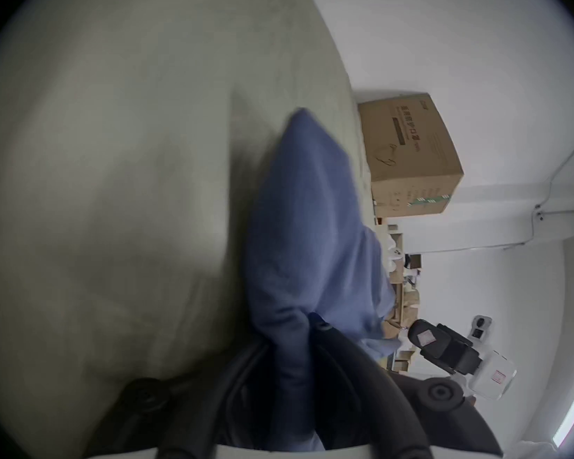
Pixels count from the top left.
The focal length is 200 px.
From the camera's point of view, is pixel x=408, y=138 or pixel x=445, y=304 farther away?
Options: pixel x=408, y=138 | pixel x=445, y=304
pixel x=445, y=304
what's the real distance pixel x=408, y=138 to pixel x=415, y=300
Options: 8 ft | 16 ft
8 ft
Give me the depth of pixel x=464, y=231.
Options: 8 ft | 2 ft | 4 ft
8 ft
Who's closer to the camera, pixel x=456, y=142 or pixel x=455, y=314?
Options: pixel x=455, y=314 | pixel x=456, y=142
pixel x=456, y=142
